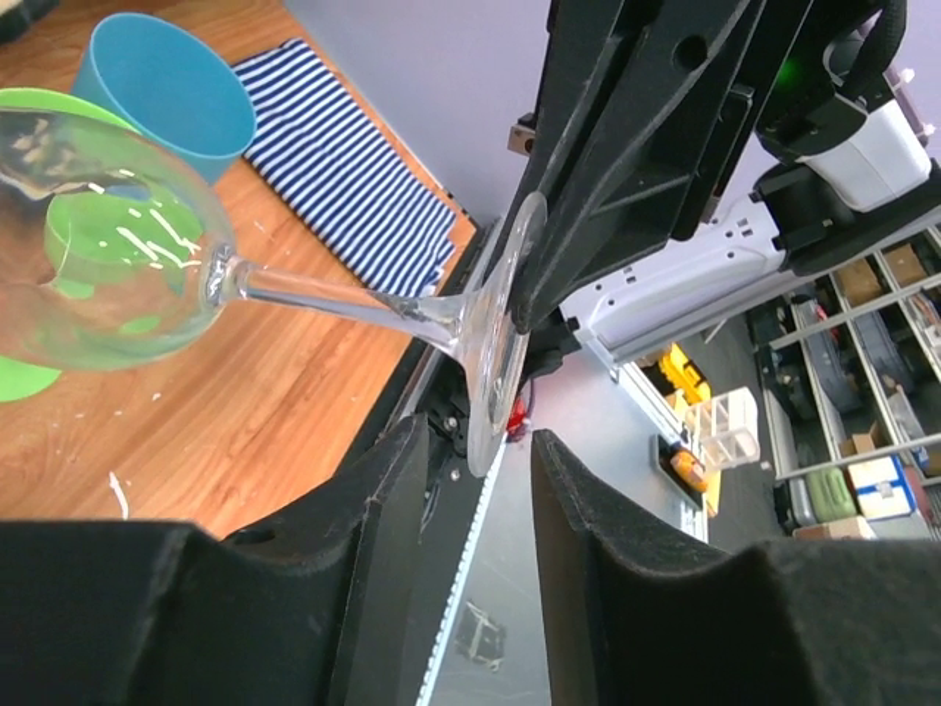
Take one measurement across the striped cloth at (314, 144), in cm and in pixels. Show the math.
Actual size ≈ 29.0 cm
Opposite edges: (242, 61), (436, 284)
Size in pixels = √((436 − 242)² + (284 − 61)²) = 296 px
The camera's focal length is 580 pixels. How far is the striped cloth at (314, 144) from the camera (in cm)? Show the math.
Depth = focal length × actual size ÷ size in pixels = 580 × 29.0 ÷ 296 = 56.8 cm
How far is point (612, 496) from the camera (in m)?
0.09
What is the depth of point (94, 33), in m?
0.27
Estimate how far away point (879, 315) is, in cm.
486.0
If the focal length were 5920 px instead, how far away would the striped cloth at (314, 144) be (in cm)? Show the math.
Depth = focal length × actual size ÷ size in pixels = 5920 × 29.0 ÷ 296 = 580.0 cm
